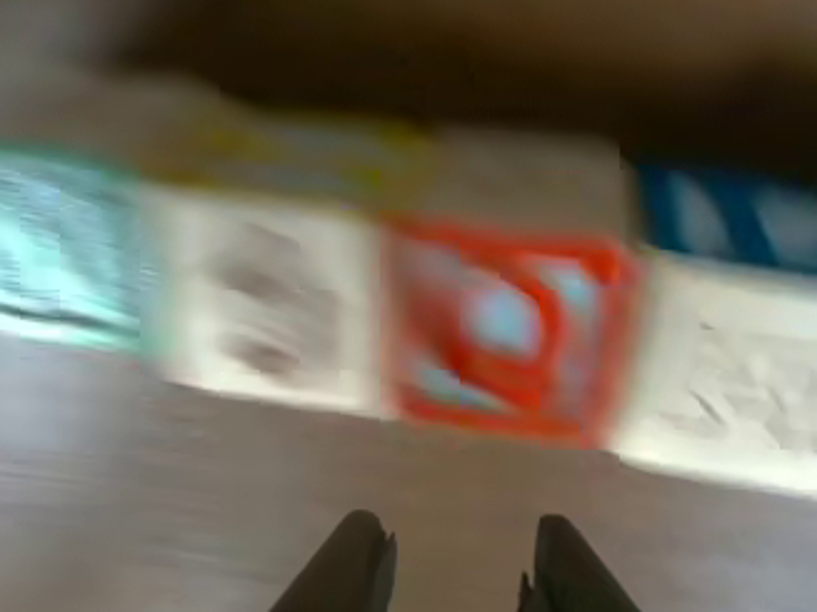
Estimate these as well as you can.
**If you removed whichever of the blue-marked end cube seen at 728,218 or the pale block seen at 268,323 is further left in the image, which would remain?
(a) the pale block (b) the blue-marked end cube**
b

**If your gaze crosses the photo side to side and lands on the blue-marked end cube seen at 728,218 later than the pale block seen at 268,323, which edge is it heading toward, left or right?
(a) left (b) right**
b

